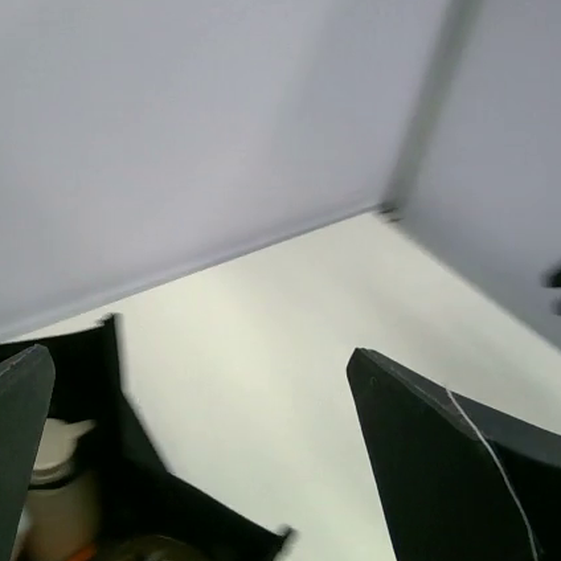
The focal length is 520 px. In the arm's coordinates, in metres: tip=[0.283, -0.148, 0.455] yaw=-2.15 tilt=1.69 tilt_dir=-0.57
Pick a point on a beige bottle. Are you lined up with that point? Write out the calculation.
Beige bottle: at (62, 503)
Spot straight below the gripper: below the image
Error right in the image ≈ -0.097 m
Error up in the image ≈ 0.094 m
Image right, in the arm's axes = (cos(yaw), sin(yaw)) = (cos(-2.15), sin(-2.15)) = (-0.547, -0.837)
Image up, in the arm's axes = (-sin(yaw), cos(yaw)) = (0.837, -0.547)
Move = error right × image right + error up × image up = -0.097 × (-0.547, -0.837) + 0.094 × (0.837, -0.547) = (0.132, 0.030) m
Goal = tip + move = (0.283, -0.148) + (0.132, 0.030) = (0.415, -0.118) m
Length of the move = √(0.132² + 0.030²) = 0.135 m
Lined up (within 0.02 m)? 0.135 ≥ 0.02, so no
